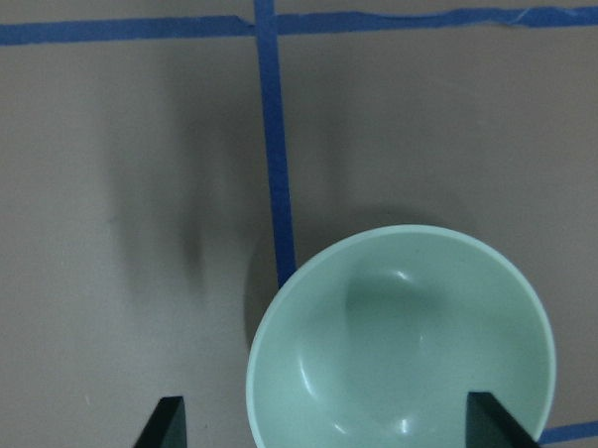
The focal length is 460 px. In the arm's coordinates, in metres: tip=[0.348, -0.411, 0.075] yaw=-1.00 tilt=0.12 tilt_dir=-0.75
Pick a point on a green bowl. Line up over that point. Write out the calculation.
Green bowl: at (407, 317)
Going straight down, the gripper lands at: (296, 342)
Offset right in the picture ≈ 0.059 m
Offset up in the picture ≈ 0.010 m
Picture right, in the arm's axes = (cos(yaw), sin(yaw)) = (cos(-1.00), sin(-1.00)) = (0.540, -0.841)
Picture up, in the arm's axes = (-sin(yaw), cos(yaw)) = (0.841, 0.540)
Move = offset right × picture right + offset up × picture up = 0.059 × (0.540, -0.841) + 0.010 × (0.841, 0.540) = (0.040, -0.044) m
Target = tip + move = (0.348, -0.411) + (0.040, -0.044) = (0.388, -0.455) m
Distance to move = √(0.040² + (-0.044)²) = 0.059 m
Lined up before moving (within 0.02 m)? 0.059 ≥ 0.02, so no
